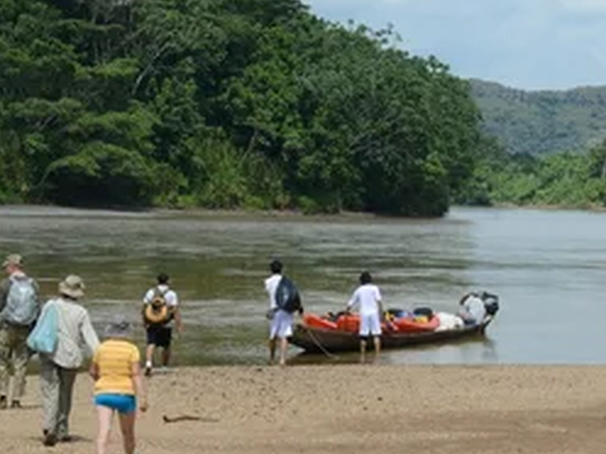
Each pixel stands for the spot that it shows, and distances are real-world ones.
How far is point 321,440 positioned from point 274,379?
21.1 feet

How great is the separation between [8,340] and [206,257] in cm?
3969

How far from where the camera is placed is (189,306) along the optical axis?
38.0 metres

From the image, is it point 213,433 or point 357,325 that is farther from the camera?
point 357,325

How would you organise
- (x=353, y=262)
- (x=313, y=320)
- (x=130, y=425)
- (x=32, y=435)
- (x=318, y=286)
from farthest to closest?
(x=353, y=262), (x=318, y=286), (x=313, y=320), (x=32, y=435), (x=130, y=425)

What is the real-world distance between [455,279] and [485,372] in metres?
26.2

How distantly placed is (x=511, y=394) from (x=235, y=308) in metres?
15.6

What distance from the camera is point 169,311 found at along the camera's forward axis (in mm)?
24780

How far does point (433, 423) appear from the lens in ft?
63.6

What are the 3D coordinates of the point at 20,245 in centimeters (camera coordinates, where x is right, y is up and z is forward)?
(-1046, -68, 6066)

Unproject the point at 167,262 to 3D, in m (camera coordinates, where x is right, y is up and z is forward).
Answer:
(-4.50, -1.17, 54.44)

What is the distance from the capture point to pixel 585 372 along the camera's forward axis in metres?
27.1

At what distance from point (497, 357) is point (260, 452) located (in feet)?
50.6

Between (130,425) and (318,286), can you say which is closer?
(130,425)

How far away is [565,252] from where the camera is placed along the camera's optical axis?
7723 cm

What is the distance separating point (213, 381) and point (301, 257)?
1550 inches

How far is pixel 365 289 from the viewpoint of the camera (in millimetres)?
29146

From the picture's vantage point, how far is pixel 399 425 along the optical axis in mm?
19156

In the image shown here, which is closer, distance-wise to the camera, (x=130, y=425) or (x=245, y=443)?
(x=130, y=425)

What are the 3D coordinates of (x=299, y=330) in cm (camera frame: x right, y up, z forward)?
(-7, -186, 2946)

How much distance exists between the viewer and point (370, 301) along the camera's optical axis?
29204 millimetres

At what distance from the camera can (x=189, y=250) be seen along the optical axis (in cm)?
6347

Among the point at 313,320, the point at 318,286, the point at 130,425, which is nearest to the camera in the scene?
the point at 130,425
